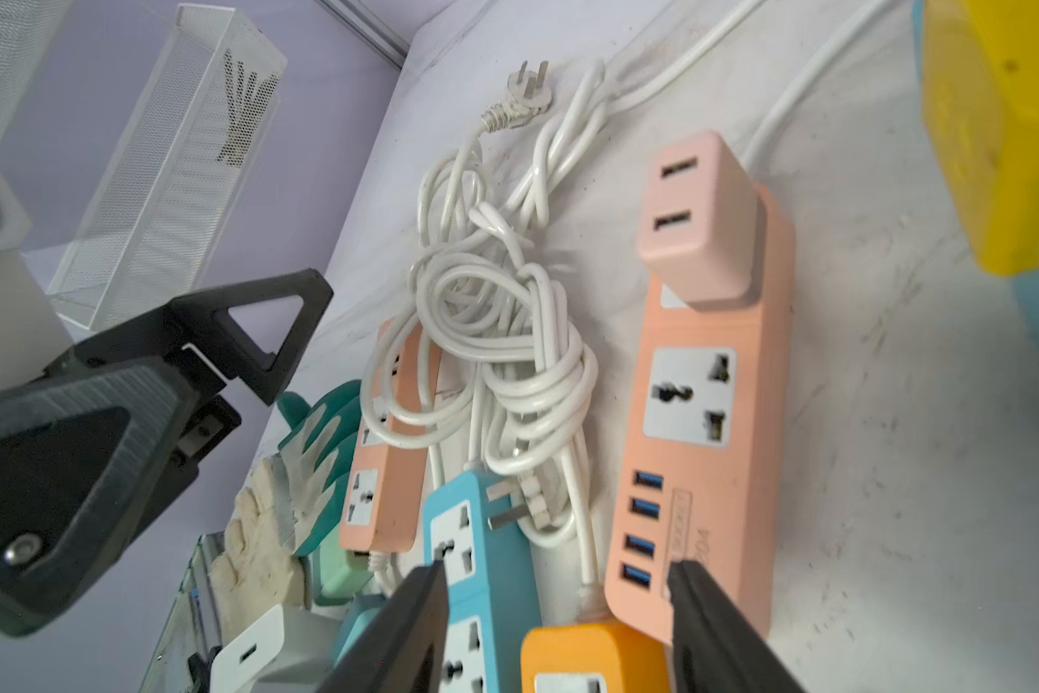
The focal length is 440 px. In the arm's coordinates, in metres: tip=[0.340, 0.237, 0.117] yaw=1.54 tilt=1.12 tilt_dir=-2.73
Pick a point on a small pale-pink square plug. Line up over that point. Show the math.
Small pale-pink square plug: pixel (698, 215)
Where the gripper would land: (733, 590)
Offset right in the image ≈ 0.037 m (measured in the arm's xy plane; from this camera angle, the point appears left of the landing spot)
Offset up in the image ≈ 0.092 m
Image right, in the arm's axes = (cos(yaw), sin(yaw)) = (cos(1.54), sin(1.54)) = (0.031, 1.000)
Image up, in the arm's axes = (-sin(yaw), cos(yaw)) = (-1.000, 0.031)
Move = offset right × image right + offset up × image up = 0.037 × (0.031, 1.000) + 0.092 × (-1.000, 0.031) = (-0.091, 0.040) m
Goal = tip + move = (0.340, 0.237) + (-0.091, 0.040) = (0.249, 0.277) m
Length of the move = √((-0.091)² + 0.040²) = 0.099 m
Lined up before the move (within 0.02 m)? 0.099 ≥ 0.02, so no
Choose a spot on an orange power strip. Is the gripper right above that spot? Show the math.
Orange power strip: pixel (597, 652)
Where the gripper would land: (733, 590)
Offset right in the image ≈ -0.041 m
Offset up in the image ≈ -0.019 m
Image right, in the arm's axes = (cos(yaw), sin(yaw)) = (cos(1.54), sin(1.54)) = (0.031, 1.000)
Image up, in the arm's axes = (-sin(yaw), cos(yaw)) = (-1.000, 0.031)
Move = offset right × image right + offset up × image up = -0.041 × (0.031, 1.000) + (-0.019) × (-1.000, 0.031) = (0.018, -0.042) m
Goal = tip + move = (0.340, 0.237) + (0.018, -0.042) = (0.358, 0.195) m
Length of the move = √(0.018² + (-0.042)²) = 0.046 m
Lined up (within 0.02 m)? 0.046 ≥ 0.02, so no
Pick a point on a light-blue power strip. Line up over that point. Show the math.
Light-blue power strip: pixel (507, 585)
Where the gripper would land: (733, 590)
Offset right in the image ≈ -0.099 m
Offset up in the image ≈ 0.001 m
Image right, in the arm's axes = (cos(yaw), sin(yaw)) = (cos(1.54), sin(1.54)) = (0.031, 1.000)
Image up, in the arm's axes = (-sin(yaw), cos(yaw)) = (-1.000, 0.031)
Move = offset right × image right + offset up × image up = -0.099 × (0.031, 1.000) + 0.001 × (-1.000, 0.031) = (-0.004, -0.099) m
Goal = tip + move = (0.340, 0.237) + (-0.004, -0.099) = (0.336, 0.138) m
Length of the move = √((-0.004)² + (-0.099)²) = 0.099 m
Lined up before the move (within 0.02 m)? 0.099 ≥ 0.02, so no
